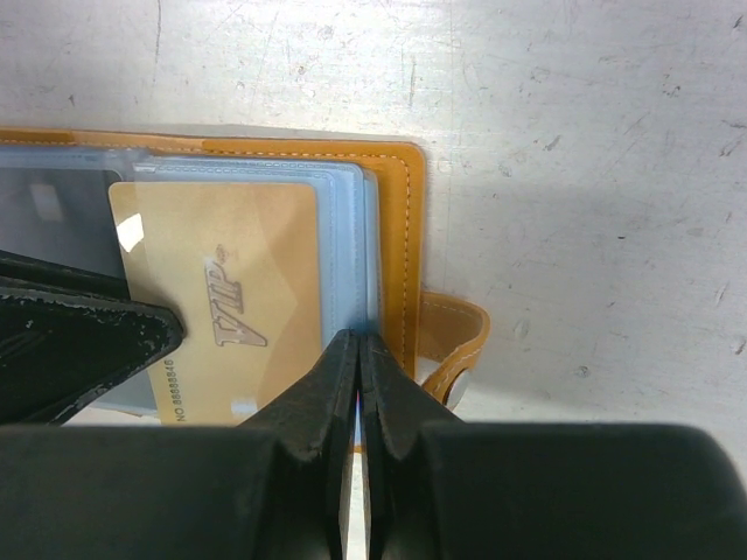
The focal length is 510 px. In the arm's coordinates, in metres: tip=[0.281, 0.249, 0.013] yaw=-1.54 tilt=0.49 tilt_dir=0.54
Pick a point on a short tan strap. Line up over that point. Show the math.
Short tan strap: pixel (455, 323)
Going straight down, the gripper lands at: (362, 330)
Offset right in the picture ≈ 0.028 m
Offset up in the picture ≈ 0.008 m
Picture right, in the arm's axes = (cos(yaw), sin(yaw)) = (cos(-1.54), sin(-1.54)) = (0.031, -1.000)
Picture up, in the arm's axes = (-sin(yaw), cos(yaw)) = (1.000, 0.031)
Move = offset right × picture right + offset up × picture up = 0.028 × (0.031, -1.000) + 0.008 × (1.000, 0.031) = (0.009, -0.028) m
New position = tip + move = (0.281, 0.249) + (0.009, -0.028) = (0.290, 0.221) m
Length of the move = √(0.009² + (-0.028)²) = 0.029 m
Already lined up (within 0.02 m)? 0.029 ≥ 0.02, so no
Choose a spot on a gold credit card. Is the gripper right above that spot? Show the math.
Gold credit card: pixel (217, 238)
Going straight down, the gripper lands at: (362, 330)
Offset right in the picture ≈ -0.038 m
Offset up in the picture ≈ 0.030 m
Picture right, in the arm's axes = (cos(yaw), sin(yaw)) = (cos(-1.54), sin(-1.54)) = (0.031, -1.000)
Picture up, in the arm's axes = (-sin(yaw), cos(yaw)) = (1.000, 0.031)
Move = offset right × picture right + offset up × picture up = -0.038 × (0.031, -1.000) + 0.030 × (1.000, 0.031) = (0.029, 0.039) m
New position = tip + move = (0.281, 0.249) + (0.029, 0.039) = (0.310, 0.288) m
Length of the move = √(0.029² + 0.039²) = 0.049 m
Lined up (within 0.02 m)? 0.049 ≥ 0.02, so no
